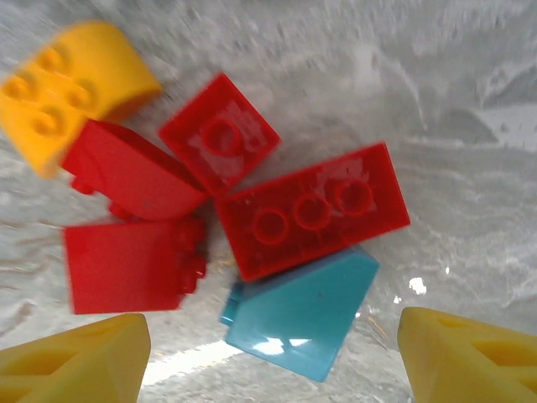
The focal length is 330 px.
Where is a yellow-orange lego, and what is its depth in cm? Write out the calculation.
Pixel: (90, 75)
Edge pixels: (11, 140), (131, 46)
Apparent size = sqrt((131 - 11)**2 + (140 - 46)**2) = 152 px
Actual size ~ 5.8 cm
Distance from the camera = focal length * actual size / apparent size = 330 * 5.8 / 152 = 12.6 cm
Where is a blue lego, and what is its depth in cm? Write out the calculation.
Pixel: (289, 319)
Edge pixels: (263, 280), (352, 323)
Apparent size = sqrt((352 - 263)**2 + (323 - 280)**2) = 99 px
Actual size ~ 3.4 cm
Distance from the camera = focal length * actual size / apparent size = 330 * 3.4 / 99 = 11.3 cm
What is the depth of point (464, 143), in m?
0.135
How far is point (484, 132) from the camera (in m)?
0.135
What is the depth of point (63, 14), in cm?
13.4
